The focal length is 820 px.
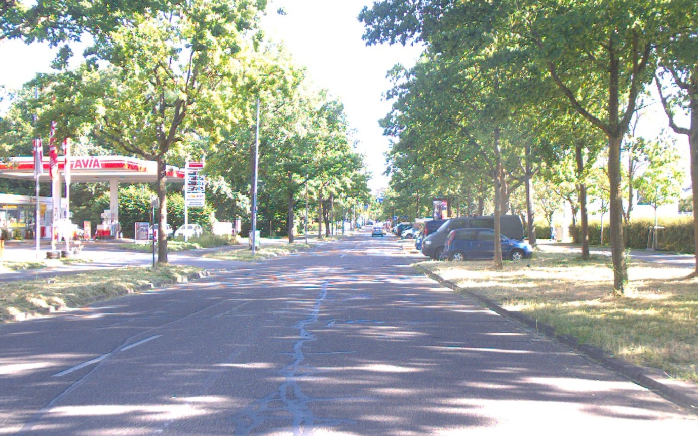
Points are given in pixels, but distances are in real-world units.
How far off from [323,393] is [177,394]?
134cm

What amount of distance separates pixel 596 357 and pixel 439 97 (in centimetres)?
1619

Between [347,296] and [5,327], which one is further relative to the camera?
[347,296]

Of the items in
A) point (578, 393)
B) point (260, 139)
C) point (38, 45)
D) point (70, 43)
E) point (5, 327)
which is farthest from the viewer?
point (260, 139)

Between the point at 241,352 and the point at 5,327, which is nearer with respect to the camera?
the point at 241,352

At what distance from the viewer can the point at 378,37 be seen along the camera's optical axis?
693 inches

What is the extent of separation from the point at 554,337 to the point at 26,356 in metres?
7.23

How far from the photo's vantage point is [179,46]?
2795 cm

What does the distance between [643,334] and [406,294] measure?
28.0ft

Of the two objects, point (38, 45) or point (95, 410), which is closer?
point (95, 410)

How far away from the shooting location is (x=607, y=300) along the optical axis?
16185 mm

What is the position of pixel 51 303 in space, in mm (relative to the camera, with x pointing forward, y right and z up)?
(17486, -6313, -1732)

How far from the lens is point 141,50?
69.6 ft

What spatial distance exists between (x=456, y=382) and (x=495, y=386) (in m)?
0.38

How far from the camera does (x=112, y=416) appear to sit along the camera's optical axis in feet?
22.1

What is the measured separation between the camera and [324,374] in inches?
330

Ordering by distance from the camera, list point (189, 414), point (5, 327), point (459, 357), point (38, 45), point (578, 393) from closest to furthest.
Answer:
point (189, 414)
point (578, 393)
point (459, 357)
point (5, 327)
point (38, 45)

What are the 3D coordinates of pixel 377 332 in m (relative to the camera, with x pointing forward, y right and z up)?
(11.86, 0.41, -1.59)

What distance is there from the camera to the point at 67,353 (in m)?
10.7

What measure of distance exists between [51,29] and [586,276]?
15.9 meters

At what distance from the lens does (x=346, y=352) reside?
9879 millimetres

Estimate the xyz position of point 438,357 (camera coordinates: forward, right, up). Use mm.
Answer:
(9721, 1075, -1587)

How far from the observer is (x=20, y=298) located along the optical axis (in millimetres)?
17322
